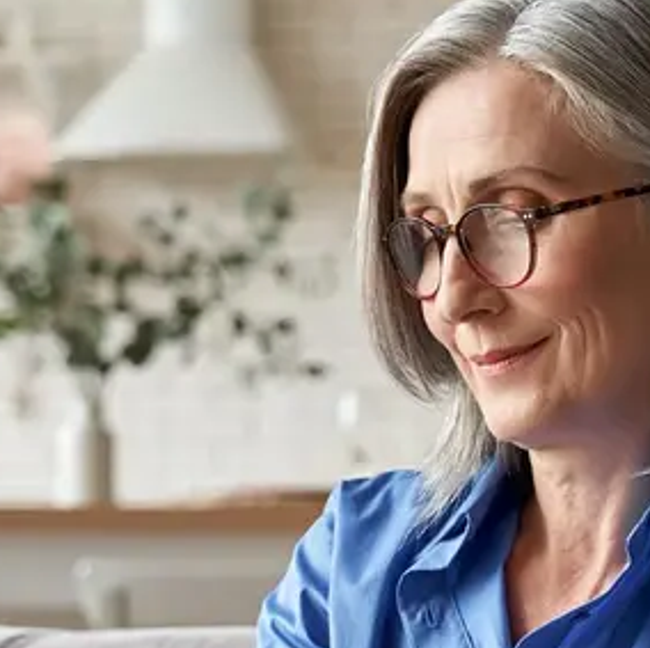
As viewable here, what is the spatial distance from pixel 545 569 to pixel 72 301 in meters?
3.39

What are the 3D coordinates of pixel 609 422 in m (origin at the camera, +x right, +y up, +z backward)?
(0.18, -0.06, -1.68)

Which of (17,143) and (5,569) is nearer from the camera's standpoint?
(5,569)

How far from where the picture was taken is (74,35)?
8053 mm

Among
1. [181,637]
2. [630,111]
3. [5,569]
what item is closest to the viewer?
[630,111]

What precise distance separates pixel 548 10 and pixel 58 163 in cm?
636

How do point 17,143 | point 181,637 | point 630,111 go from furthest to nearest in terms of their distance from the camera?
point 17,143
point 181,637
point 630,111

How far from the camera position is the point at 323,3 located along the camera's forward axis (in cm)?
799

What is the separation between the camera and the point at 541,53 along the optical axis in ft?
5.42

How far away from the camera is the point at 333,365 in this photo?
7.83 metres

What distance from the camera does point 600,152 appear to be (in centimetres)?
165

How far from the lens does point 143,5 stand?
318 inches

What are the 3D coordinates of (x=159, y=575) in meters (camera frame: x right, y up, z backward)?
(-0.28, -0.43, -4.43)

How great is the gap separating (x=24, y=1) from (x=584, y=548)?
6534 millimetres

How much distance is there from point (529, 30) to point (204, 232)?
6.25m

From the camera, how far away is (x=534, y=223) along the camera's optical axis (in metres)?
1.66

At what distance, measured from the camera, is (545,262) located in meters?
1.65

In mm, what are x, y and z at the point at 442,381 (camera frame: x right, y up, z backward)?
(84, -41, -1865)

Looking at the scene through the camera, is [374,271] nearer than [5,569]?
Yes

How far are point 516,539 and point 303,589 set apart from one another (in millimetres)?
149

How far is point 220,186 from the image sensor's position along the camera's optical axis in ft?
26.4

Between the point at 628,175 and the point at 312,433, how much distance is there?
623 centimetres
